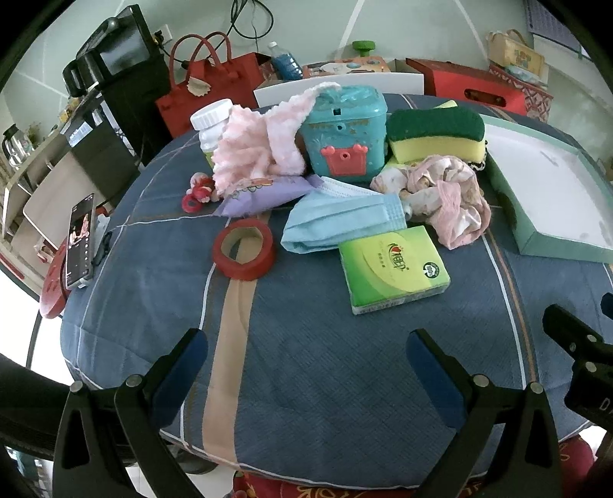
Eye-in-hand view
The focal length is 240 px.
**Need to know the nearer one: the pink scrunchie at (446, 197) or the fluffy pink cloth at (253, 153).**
the pink scrunchie

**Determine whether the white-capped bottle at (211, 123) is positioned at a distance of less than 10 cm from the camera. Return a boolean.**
false

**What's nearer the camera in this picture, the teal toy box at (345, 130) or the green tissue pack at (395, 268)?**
the green tissue pack

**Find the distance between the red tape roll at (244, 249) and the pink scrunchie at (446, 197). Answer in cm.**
16.7 cm

